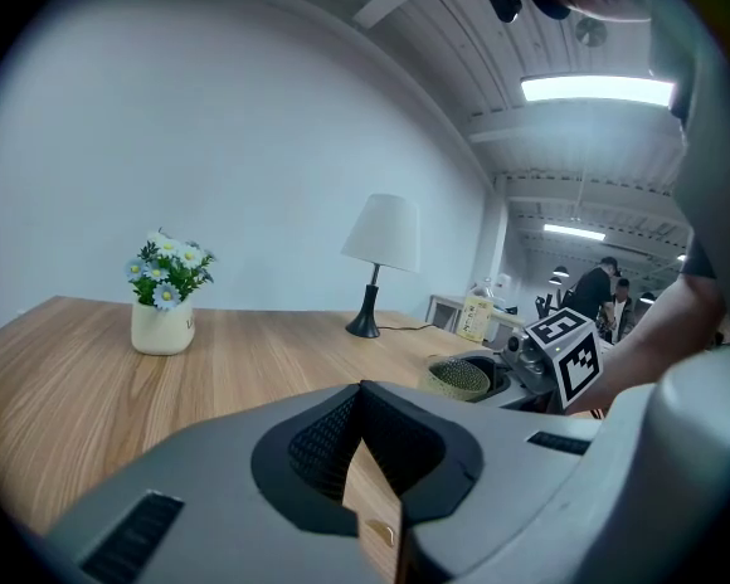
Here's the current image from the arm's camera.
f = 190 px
Question: What distance is the spot at pixel [486, 155] from the camera at? In m, please. Number only.
Answer: 1.66

Question: What is the distance between the camera and the spot at pixel [438, 169]? In m, please. Number only.
Answer: 1.31

Question: Q: distance between the spot at pixel [438, 169] and the spot at pixel [486, 155]? In m, please. Number only.
Answer: 1.05

Question: Report the depth value at the spot at pixel [258, 331]. In m, please. Number only.
Answer: 0.37

Question: If I'm looking through this camera, how far away is the spot at pixel [266, 301]? In m, please. Number only.
Answer: 0.85

Question: From the camera, how far is the spot at pixel [530, 203]? In m, please. Number only.
Answer: 2.35

Question: Say how far the spot at pixel [258, 331] is from the spot at pixel [530, 203]. In m, please. Number only.
Answer: 3.87

